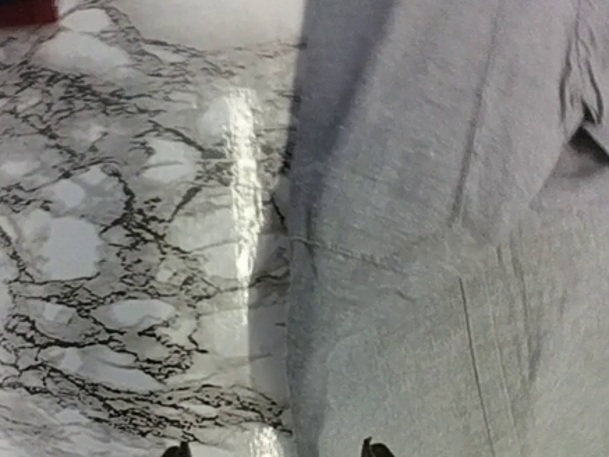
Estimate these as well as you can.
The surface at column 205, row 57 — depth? Roughly 6.1 inches.
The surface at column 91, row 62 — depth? Roughly 5.7 inches.
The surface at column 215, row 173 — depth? Roughly 6.1 inches.
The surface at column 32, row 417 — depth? Roughly 5.3 inches.
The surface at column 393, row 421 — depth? Roughly 6.1 inches.
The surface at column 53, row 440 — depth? Roughly 5.3 inches.
